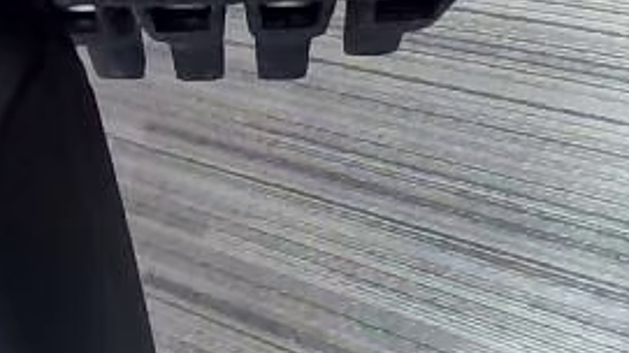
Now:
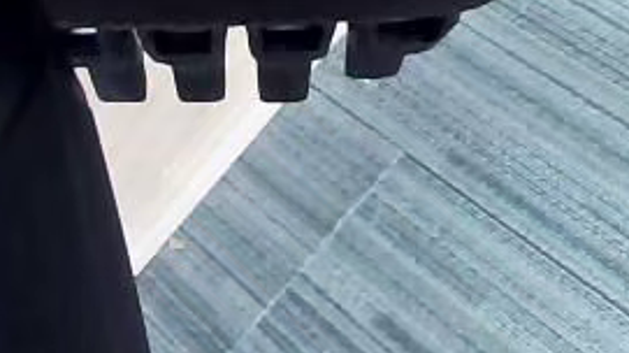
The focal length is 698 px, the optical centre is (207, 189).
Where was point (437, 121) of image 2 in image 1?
[124, 101]
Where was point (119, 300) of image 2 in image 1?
on the gripper
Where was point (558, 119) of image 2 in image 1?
hidden
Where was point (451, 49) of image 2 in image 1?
hidden
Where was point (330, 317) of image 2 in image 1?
hidden
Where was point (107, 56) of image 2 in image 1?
on the gripper
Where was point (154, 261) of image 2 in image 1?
out of view
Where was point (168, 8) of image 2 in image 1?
on the gripper
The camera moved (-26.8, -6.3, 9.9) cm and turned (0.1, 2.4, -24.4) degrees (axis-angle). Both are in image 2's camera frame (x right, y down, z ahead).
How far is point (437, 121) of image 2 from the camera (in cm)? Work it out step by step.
Same point in image 1: (124, 101)
Lens distortion: small
Without the rotation = (124, 101) rotated by (-0.1, -2.4, 24.4) degrees = (139, 69)
Parallax in x = 139 - 437 = -298 px
Pixels from centre = 139 - 207 = -68 px
Depth = (focal length * move right - pixels from centre * move ahead) / parallax = (698 * (-26.8) - (-68) * 9.9) / (-298) = (-18706.4 - (-673.2)) / (-298) = -18033.2 / (-298) = 60.5 cm
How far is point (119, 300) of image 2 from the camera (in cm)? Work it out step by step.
Same point in image 1: it moves with the camera, so can't triangulate
Depth ~ 7.4 cm
